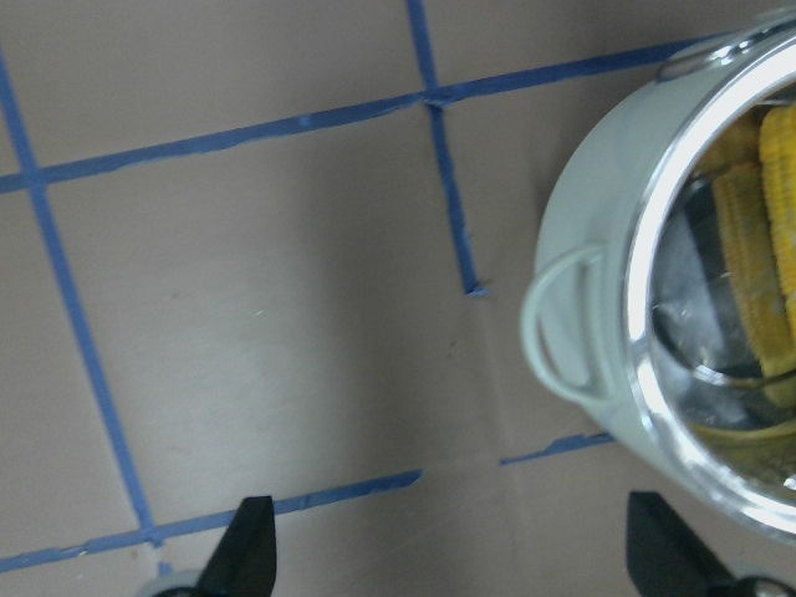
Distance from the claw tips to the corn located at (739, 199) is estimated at 275 mm.
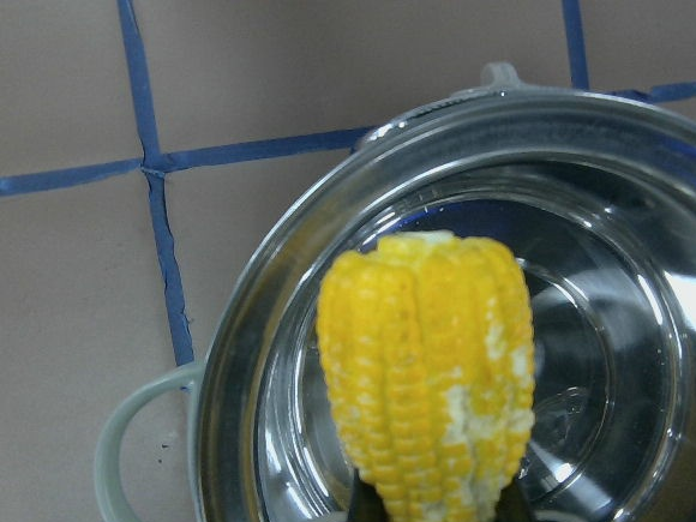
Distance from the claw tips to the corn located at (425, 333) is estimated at 64 mm.
